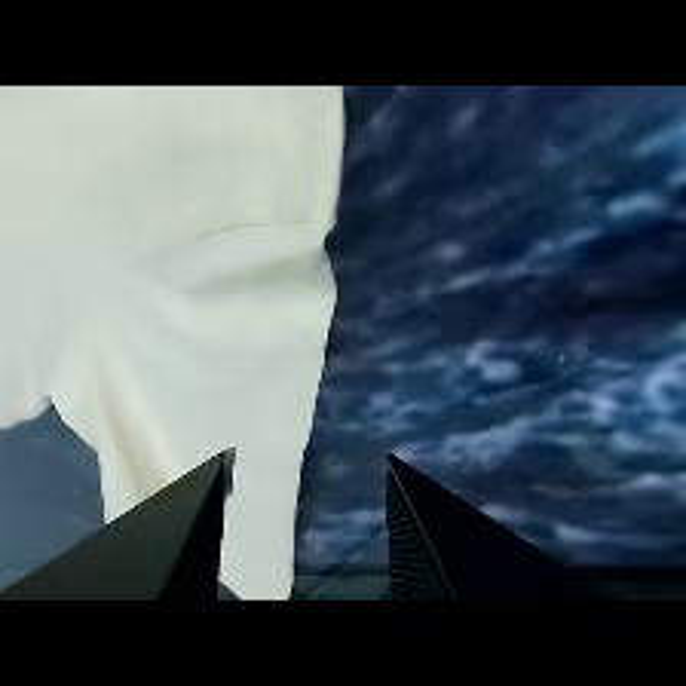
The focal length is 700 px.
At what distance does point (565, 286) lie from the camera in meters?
0.217

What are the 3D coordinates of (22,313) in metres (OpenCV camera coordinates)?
(-0.152, -0.037, 0.389)

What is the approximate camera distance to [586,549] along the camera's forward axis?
0.813 feet

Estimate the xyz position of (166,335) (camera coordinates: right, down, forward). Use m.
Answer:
(-0.062, -0.022, 0.331)

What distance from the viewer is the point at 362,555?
0.314m

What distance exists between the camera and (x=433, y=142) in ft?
0.735

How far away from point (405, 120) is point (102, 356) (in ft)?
0.668

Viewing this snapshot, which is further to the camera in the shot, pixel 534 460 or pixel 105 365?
pixel 105 365

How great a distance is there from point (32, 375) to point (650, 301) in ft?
1.069

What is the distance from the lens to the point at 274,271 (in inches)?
11.02

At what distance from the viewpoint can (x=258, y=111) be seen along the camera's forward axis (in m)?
0.257

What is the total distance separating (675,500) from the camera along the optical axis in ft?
0.735

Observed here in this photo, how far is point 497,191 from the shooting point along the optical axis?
0.218m

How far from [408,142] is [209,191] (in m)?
0.091

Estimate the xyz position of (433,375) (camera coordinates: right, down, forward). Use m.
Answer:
(0.050, -0.002, 0.257)

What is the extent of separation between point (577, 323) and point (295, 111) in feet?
0.394

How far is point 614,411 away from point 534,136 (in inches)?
3.51

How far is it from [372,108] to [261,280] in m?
0.083

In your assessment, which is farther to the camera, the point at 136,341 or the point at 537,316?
the point at 136,341

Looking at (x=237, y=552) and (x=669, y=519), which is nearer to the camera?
(x=669, y=519)

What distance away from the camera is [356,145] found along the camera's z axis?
240 mm
